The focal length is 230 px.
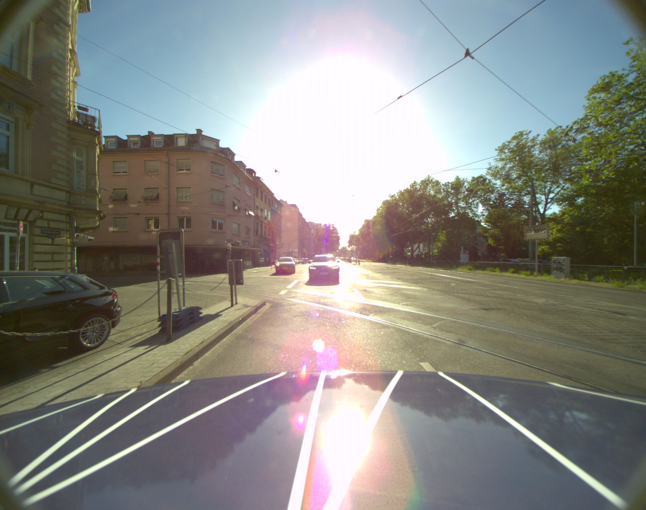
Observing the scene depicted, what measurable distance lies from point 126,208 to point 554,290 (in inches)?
1409

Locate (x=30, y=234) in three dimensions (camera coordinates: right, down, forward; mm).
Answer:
(-11751, -936, 9063)

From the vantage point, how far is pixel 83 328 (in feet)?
12.5

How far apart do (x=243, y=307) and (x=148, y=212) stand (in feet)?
81.2

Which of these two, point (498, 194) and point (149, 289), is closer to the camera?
point (149, 289)

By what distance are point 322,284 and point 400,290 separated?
4.25 m

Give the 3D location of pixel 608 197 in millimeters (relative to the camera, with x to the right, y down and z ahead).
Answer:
(24482, -5146, 19502)

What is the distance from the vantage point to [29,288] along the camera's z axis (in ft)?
11.1

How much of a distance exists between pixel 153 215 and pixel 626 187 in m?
43.6

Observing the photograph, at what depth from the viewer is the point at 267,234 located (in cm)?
4233

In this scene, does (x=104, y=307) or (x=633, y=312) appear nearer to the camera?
(x=104, y=307)

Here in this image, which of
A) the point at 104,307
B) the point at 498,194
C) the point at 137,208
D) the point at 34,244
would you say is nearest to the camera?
the point at 104,307

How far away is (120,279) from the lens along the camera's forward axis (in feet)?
62.8

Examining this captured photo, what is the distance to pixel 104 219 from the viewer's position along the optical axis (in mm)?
12796

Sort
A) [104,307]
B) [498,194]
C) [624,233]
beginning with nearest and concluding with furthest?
[104,307] → [498,194] → [624,233]

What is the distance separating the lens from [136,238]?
2448cm

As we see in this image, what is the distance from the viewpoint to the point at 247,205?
32.5 metres

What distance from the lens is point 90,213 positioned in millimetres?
10820

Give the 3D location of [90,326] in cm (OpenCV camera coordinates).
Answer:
(-405, 120, 393)

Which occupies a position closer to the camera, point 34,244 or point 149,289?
point 34,244

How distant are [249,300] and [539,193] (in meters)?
42.0

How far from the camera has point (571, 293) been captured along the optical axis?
985 centimetres

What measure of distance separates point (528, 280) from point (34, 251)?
25.6 meters
